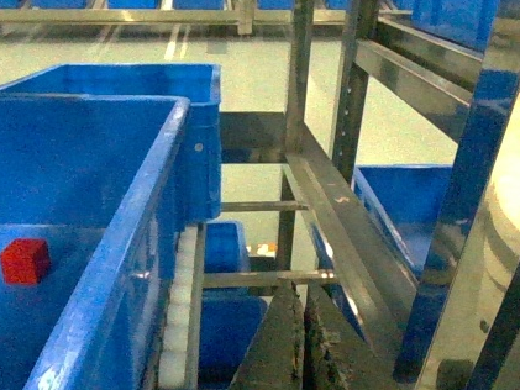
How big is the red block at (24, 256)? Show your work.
True size: about 4.8 cm
Opposite edges: (24, 238), (24, 284)
Size in the image = 284 - 238 = 46 px
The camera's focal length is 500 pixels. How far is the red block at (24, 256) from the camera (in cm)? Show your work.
Depth = focal length * true size / size in the image = 500 * 4.8 / 46 = 52.2 cm
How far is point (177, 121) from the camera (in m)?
0.485
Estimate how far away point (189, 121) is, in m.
0.602
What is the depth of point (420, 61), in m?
0.754
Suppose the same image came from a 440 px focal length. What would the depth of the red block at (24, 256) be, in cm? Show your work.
Depth = focal length * true size / size in the image = 440 * 4.8 / 46 = 45.9 cm
